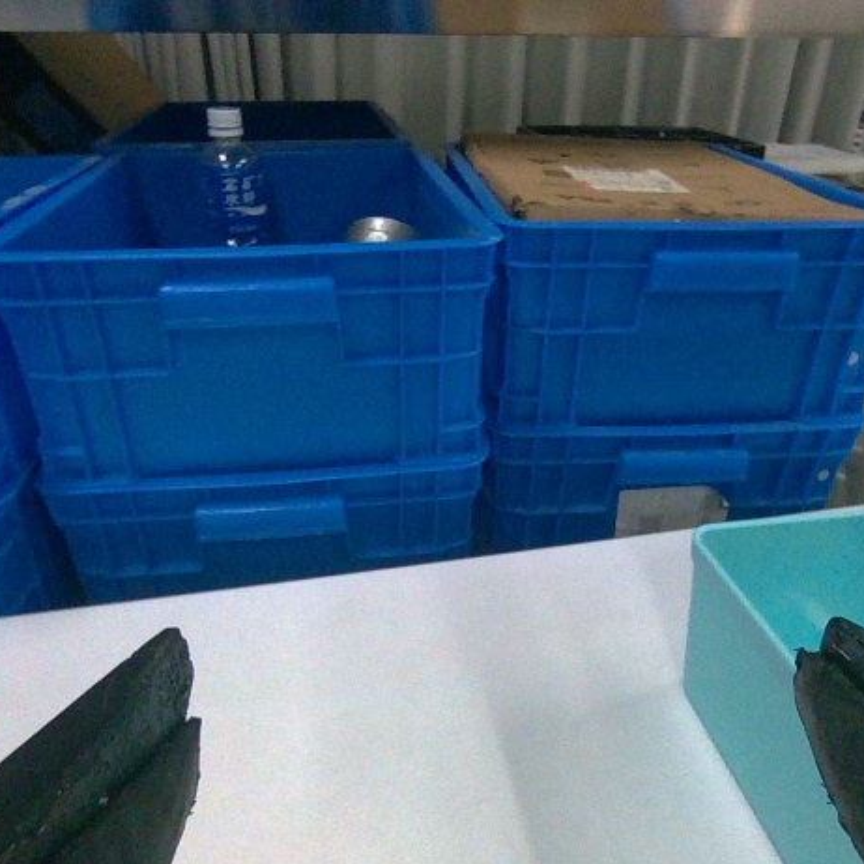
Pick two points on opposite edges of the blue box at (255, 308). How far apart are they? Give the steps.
Real size ≈ 29.2 cm
Edges: (9, 324), (484, 294)
Apparent size = √((484 - 9)² + (324 - 294)²) = 476 px
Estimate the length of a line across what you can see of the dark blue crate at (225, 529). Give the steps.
Real size ≈ 29.2 cm
Edges: (70, 541), (472, 512)
Apparent size = √((472 - 70)² + (541 - 512)²) = 403 px
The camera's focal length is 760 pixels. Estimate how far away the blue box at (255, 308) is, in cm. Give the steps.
Distance from the camera = focal length · real size / apparent size = 760 · 29.2 / 476 = 46.6 cm
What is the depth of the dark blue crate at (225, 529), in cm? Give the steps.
Distance from the camera = focal length · real size / apparent size = 760 · 29.2 / 403 = 55.1 cm
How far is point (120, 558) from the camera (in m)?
0.549
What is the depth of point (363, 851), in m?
0.344
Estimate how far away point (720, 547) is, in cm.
39.2
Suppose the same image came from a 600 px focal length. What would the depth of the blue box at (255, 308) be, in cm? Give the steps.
Distance from the camera = focal length · real size / apparent size = 600 · 29.2 / 476 = 36.8 cm
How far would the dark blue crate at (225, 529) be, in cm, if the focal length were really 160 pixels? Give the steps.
Distance from the camera = focal length · real size / apparent size = 160 · 29.2 / 403 = 11.6 cm
